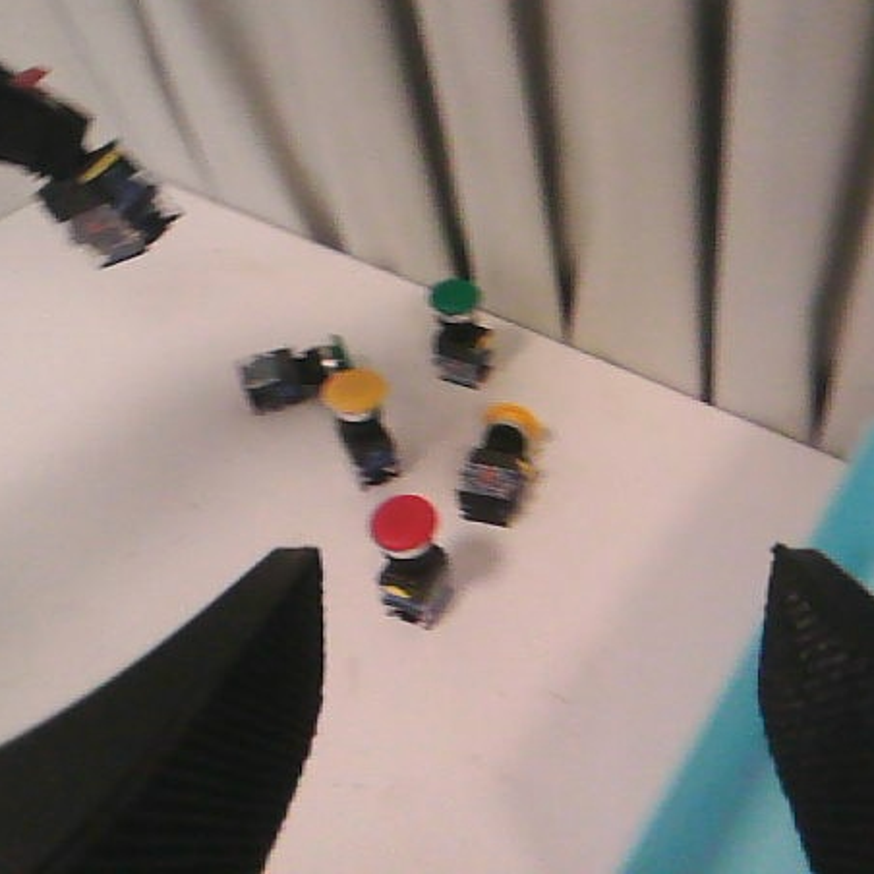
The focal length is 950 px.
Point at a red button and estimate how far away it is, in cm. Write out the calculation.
Location: (405, 521)
Edge pixels: (372, 524), (436, 524)
Span in the image = 436 - 372 = 64 px
Physical span ≈ 3.5 cm
Depth = focal length * physical span / span in the image = 950 * 3.5 / 64 = 52.0 cm
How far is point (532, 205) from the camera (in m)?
0.653
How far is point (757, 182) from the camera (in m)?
0.523
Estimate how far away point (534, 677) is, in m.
0.530
